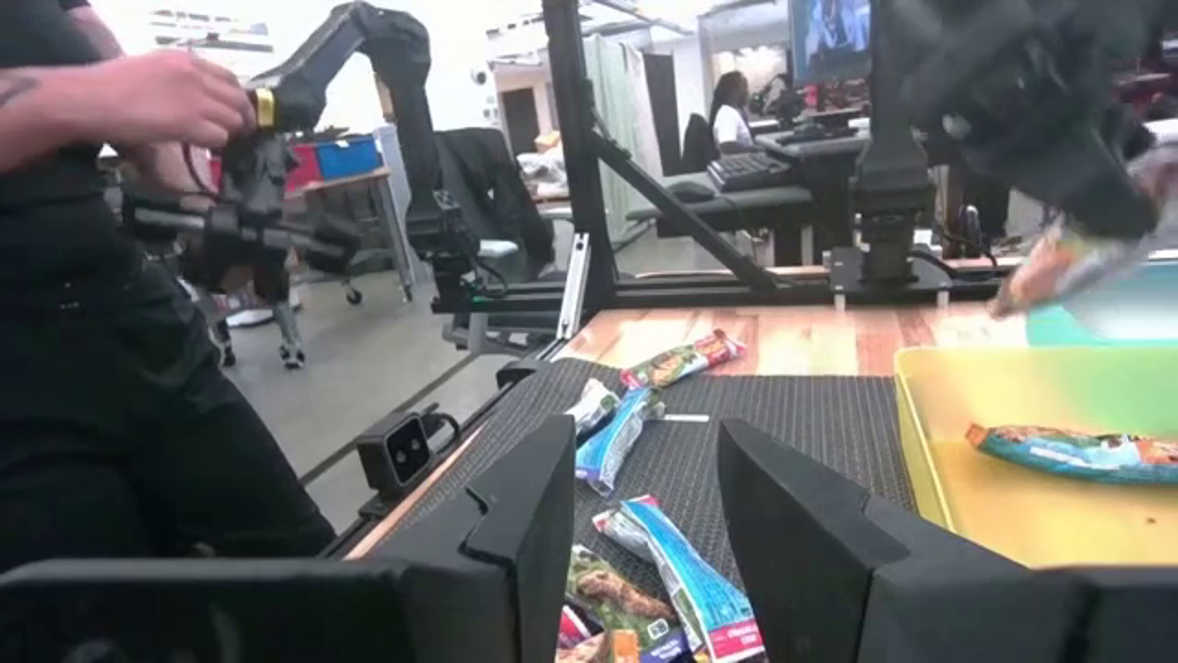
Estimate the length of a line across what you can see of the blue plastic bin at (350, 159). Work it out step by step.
True span ≈ 34.4 cm
Opposite edges: (319, 162), (378, 153)
Apparent span = √((378 - 319)² + (162 - 153)²) = 60 px
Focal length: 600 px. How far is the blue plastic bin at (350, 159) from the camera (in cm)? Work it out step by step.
Distance from the camera = focal length × true span / apparent span = 600 × 34.4 / 60 = 344.0 cm
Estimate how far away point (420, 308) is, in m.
3.94
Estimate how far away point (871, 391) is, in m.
0.50
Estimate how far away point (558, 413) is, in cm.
54.2
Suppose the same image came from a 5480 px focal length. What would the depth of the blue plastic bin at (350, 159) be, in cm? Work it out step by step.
Distance from the camera = focal length × true span / apparent span = 5480 × 34.4 / 60 = 3141.9 cm
